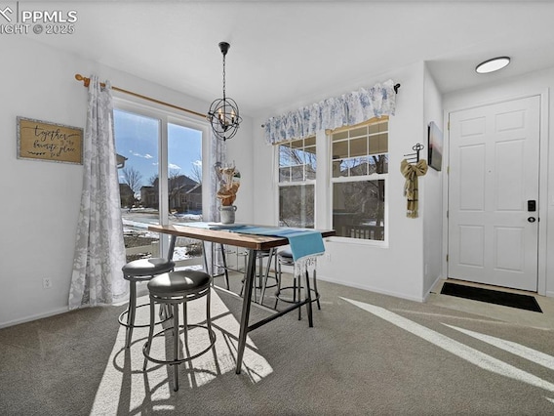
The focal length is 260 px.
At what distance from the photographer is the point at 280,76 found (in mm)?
3346

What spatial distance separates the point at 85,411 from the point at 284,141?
385cm

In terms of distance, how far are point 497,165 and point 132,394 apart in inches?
182

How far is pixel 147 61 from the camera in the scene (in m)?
2.90

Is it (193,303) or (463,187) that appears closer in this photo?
(193,303)

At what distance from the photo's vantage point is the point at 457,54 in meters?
2.88

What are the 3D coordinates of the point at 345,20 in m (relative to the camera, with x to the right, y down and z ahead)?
(0.59, -1.63, 2.30)

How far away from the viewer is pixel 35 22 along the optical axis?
7.40ft

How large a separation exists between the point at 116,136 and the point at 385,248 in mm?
3580

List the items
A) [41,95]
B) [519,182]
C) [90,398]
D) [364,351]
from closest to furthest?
[90,398] < [364,351] < [41,95] < [519,182]

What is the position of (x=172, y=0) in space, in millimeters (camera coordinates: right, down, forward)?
(-827, -1628, 2036)

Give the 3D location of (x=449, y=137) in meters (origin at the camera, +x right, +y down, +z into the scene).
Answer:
(2.50, -1.03, 3.93)

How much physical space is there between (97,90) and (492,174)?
4.98 meters

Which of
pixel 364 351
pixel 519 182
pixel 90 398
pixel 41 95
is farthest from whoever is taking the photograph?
pixel 519 182

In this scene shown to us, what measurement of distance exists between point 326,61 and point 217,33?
4.03 ft

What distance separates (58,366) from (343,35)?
3554 millimetres

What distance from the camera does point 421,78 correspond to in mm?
2990

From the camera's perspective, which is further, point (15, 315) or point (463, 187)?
point (463, 187)

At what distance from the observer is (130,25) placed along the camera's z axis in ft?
7.60

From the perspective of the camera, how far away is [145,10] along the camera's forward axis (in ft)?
7.01

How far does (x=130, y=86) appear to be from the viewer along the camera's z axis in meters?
3.17

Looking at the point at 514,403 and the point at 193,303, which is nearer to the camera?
the point at 514,403

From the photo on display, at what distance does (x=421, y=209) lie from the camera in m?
3.05
